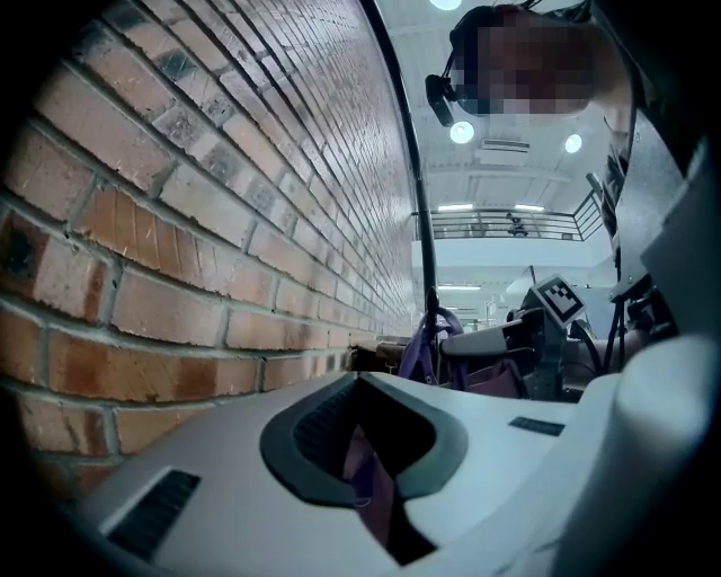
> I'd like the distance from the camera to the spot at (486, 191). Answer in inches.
183.9
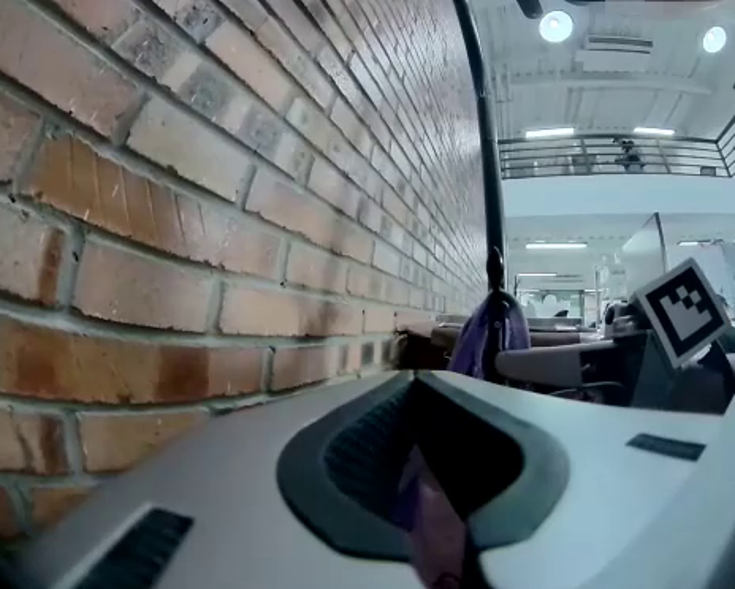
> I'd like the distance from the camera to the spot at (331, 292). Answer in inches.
14.1
